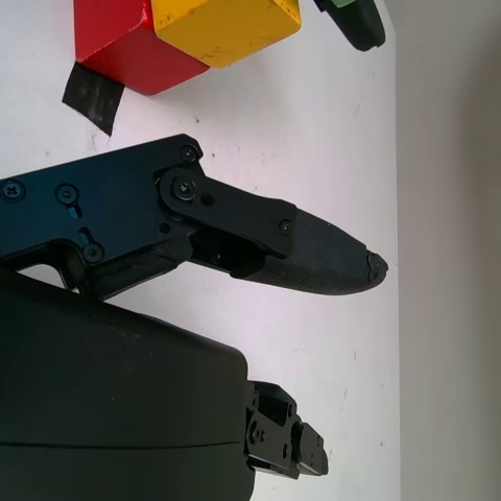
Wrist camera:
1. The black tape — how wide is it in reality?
2.9 centimeters.
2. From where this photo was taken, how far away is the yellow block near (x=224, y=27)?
17.0 centimeters.
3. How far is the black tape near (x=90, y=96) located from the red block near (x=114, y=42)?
3.2 centimeters.
